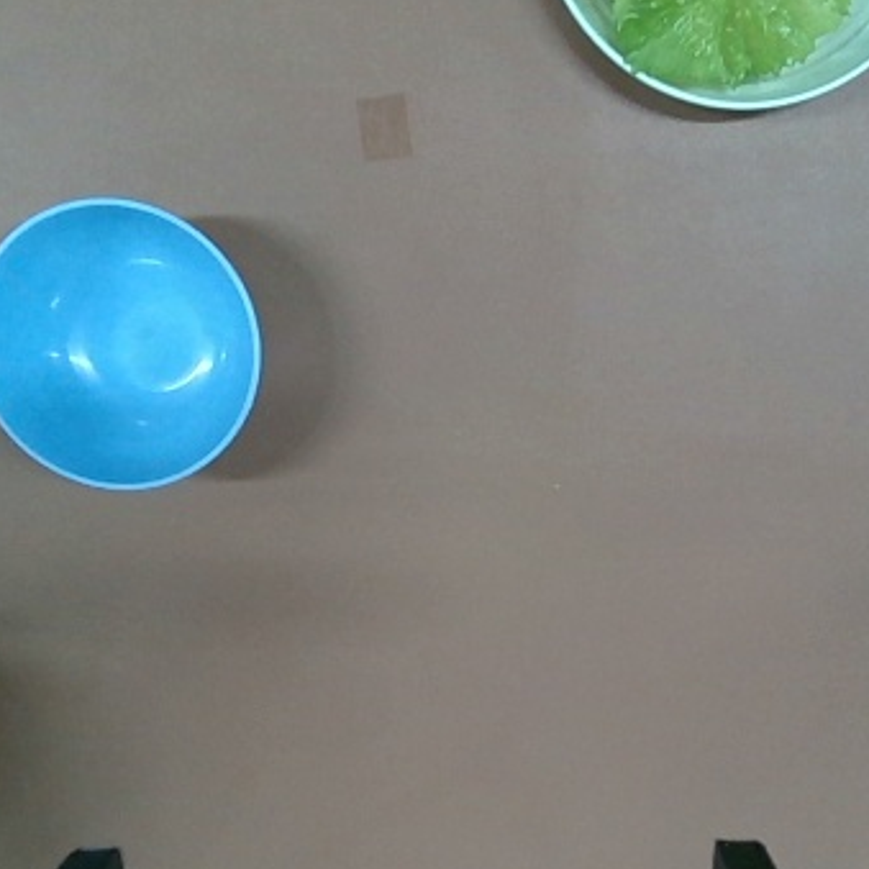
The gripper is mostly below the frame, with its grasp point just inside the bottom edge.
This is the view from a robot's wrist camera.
[request] Find the depth of the blue bowl located at (111, 329). (Unit: inches) A rough figure will do.
[reply] Around 20 inches.
[request] Gripper needs to face the blue bowl located at (111, 329). What's the shift across and up/down? (Unit: inches) A rough figure will do.
[reply] 7 inches left and 4 inches up to line up with the blue bowl located at (111, 329).
